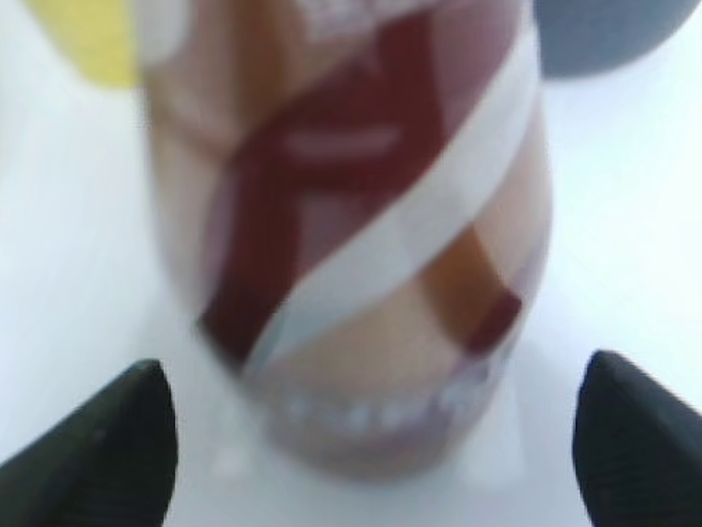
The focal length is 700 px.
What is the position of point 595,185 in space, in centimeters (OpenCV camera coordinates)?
(6.4, -2.0, 18.1)

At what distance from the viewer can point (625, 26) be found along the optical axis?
0.17 meters

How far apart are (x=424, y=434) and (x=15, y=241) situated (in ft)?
0.36

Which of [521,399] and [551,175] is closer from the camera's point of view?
[521,399]

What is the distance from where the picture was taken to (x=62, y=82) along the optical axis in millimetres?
202

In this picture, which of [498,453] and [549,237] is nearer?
[498,453]

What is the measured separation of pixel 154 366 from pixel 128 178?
8.5cm

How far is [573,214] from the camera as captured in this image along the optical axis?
0.18 metres

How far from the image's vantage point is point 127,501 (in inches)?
4.01

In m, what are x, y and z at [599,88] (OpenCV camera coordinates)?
(0.070, -0.049, 0.196)

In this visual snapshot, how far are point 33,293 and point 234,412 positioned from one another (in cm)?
5.8

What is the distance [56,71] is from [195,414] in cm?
11.1

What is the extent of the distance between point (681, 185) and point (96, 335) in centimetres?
15.0

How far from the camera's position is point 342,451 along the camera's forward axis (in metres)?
0.15

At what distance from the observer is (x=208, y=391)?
0.16 metres

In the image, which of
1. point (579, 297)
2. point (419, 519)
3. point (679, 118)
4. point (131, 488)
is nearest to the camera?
point (131, 488)

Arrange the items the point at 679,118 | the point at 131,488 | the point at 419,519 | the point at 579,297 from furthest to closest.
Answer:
1. the point at 679,118
2. the point at 579,297
3. the point at 419,519
4. the point at 131,488

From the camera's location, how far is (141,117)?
0.634ft

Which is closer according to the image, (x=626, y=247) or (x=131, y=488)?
(x=131, y=488)

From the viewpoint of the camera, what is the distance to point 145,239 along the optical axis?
0.18 m

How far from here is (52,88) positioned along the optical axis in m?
0.20

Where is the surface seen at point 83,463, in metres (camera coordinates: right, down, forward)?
(-0.033, 0.025, 0.089)

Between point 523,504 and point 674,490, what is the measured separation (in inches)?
2.58
